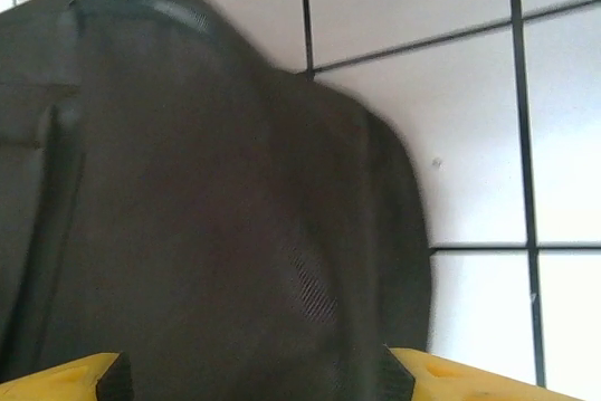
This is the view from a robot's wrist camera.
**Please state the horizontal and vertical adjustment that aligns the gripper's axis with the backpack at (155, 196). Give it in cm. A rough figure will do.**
It's 6 centimeters left and 4 centimeters down in the gripper's frame.

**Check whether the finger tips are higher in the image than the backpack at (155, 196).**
No.

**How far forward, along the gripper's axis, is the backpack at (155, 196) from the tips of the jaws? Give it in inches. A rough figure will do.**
Around 7 inches to go.

